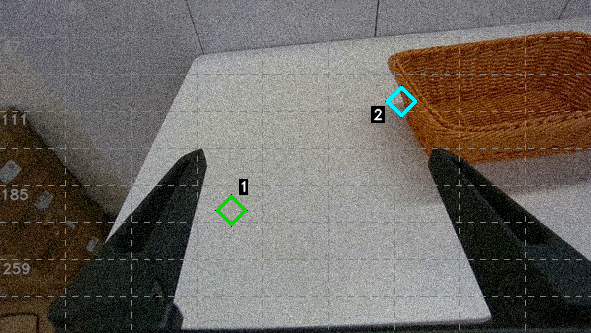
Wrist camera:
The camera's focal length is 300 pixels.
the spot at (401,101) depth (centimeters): 50
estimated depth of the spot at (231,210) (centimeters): 36
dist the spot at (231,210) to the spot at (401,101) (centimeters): 33
